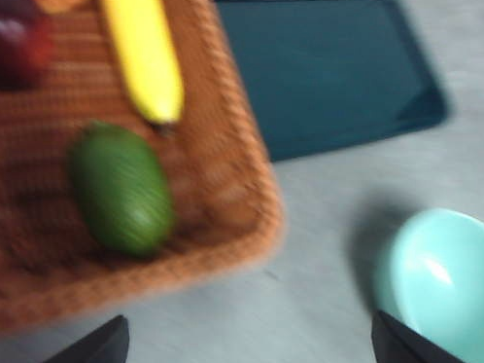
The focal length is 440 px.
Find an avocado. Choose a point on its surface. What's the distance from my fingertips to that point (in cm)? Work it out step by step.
Where the fingertips would meet: pixel (255, 325), depth ≈ 12.3 cm
Avocado: pixel (122, 195), depth ≈ 25.3 cm
Ahead = object depth − fingertip depth = 25.3 − 12.3 = 13.0 cm
Right of the fingertips ≈ -7.5 cm
Down from the fingertips ≈ -4.4 cm
Distance = √(ahead² + right² + down²) = √(13.0² + (-7.5)² + (-4.4)²) = 15.6 cm
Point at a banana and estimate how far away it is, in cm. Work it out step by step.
Pixel: (133, 9)
Edge pixels: (119, 59), (172, 45)
Apparent size = √((172 − 119)² + (59 − 45)²) = 55 px
Physical size ≈ 3.8 cm
Distance = focal length × physical size ÷ apparent size = 440 × 3.8 ÷ 55 = 30.4 cm
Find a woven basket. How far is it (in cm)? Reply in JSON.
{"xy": [21, 263], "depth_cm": 27.3}
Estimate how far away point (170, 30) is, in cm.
33.1
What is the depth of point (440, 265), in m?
0.389
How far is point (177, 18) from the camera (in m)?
0.324
